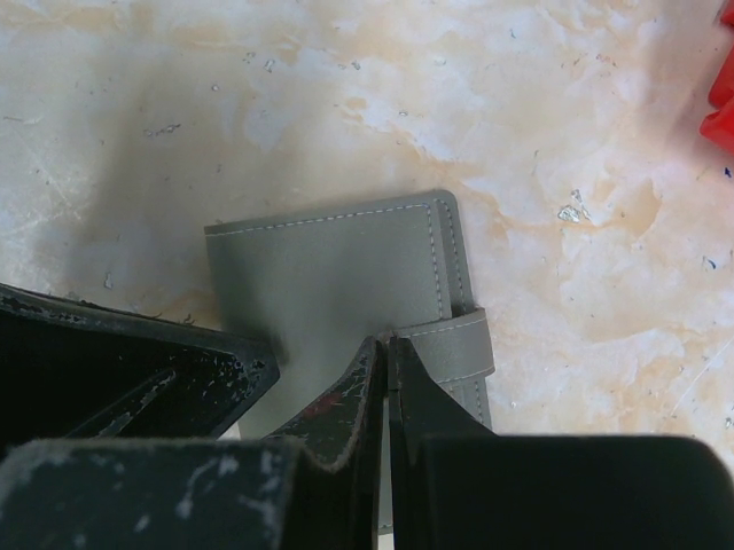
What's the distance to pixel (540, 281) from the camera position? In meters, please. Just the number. 0.172
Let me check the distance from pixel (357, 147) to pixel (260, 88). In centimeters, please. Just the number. 3.7
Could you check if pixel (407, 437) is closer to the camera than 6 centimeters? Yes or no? no
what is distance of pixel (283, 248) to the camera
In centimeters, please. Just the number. 15.5
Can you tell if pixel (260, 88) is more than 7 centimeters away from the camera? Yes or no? yes
